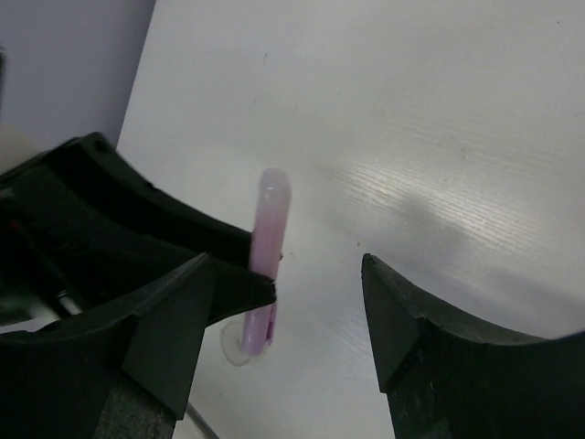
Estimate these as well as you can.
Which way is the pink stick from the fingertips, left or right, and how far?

Left 8 mm.

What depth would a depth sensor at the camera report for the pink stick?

Around 161 mm.

